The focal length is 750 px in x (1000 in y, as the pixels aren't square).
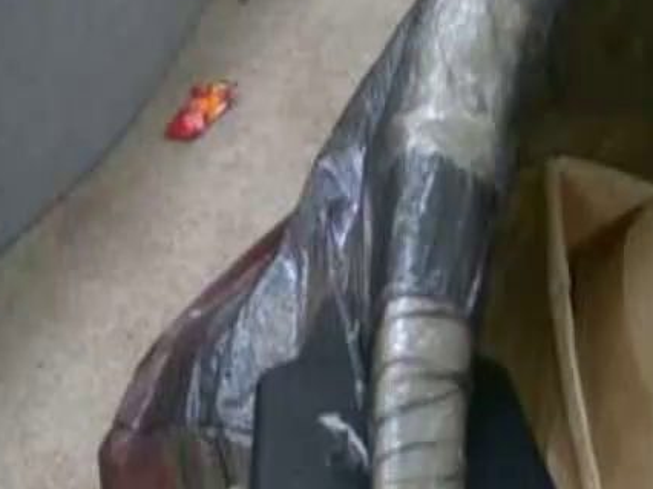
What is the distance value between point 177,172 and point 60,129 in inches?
4.45

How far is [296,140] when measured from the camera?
757 millimetres

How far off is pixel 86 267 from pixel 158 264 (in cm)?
6.3

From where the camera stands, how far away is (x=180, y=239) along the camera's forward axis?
0.665 m

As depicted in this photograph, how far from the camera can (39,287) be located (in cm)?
62.3

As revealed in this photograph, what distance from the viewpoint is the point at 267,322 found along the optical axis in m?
0.142

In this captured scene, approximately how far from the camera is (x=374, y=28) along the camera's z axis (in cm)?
88.7

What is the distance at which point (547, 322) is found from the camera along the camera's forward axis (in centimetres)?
22.3

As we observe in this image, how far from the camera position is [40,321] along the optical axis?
0.602 m

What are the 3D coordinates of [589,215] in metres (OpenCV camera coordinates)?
(0.080, -0.006, 0.238)

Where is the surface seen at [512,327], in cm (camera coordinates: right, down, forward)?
(5.3, 1.8, 21.8)

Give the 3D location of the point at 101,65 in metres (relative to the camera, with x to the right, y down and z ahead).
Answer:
(-0.206, -0.122, 0.685)

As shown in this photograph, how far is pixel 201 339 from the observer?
15.3 centimetres

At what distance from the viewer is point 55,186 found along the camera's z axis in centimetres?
67.6
